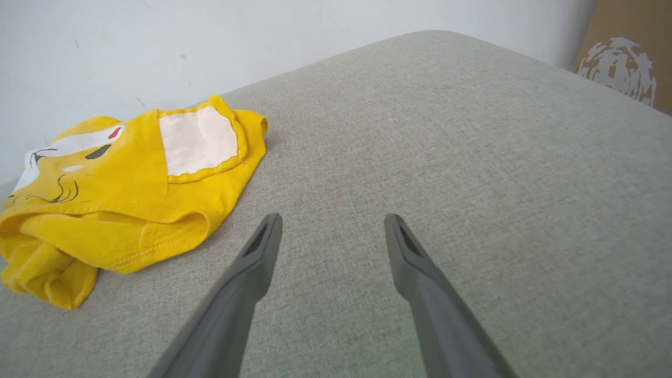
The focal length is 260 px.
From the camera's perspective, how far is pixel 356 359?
116mm

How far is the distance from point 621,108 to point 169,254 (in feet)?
1.101

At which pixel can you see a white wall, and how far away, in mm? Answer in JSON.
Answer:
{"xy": [157, 42], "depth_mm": 455}

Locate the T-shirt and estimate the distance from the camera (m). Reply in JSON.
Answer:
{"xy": [120, 210], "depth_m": 0.169}

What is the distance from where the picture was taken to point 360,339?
0.393 ft

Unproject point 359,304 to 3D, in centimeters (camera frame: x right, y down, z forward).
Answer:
(1.3, 5.8, 12.9)

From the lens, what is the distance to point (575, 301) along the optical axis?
0.111m

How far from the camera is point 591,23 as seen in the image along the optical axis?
1.834 feet

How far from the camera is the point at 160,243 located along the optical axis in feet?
0.531

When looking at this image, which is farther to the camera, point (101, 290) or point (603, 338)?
point (101, 290)

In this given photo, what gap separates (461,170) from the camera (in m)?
0.167

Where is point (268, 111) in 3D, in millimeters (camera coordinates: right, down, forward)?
(-70, -83, 279)

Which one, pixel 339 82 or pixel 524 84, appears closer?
pixel 524 84

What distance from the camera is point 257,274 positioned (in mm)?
79

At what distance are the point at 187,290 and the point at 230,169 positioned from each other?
89 millimetres

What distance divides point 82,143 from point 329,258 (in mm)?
247

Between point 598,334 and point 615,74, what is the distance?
75.6cm

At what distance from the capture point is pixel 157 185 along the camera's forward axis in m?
0.193

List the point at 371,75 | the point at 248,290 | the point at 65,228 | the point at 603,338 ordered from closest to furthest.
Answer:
the point at 248,290 → the point at 603,338 → the point at 65,228 → the point at 371,75
